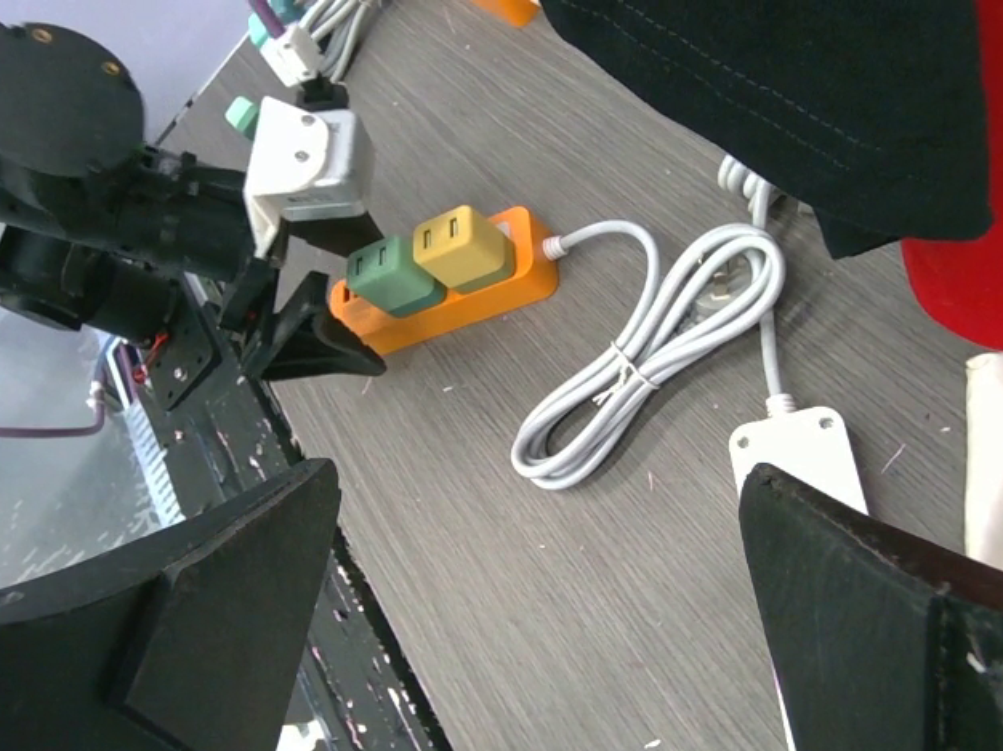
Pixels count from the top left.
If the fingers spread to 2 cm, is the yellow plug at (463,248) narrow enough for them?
nope
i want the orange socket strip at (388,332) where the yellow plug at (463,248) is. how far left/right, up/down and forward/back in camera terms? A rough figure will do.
6 cm to the right, 4 cm up and 8 cm back
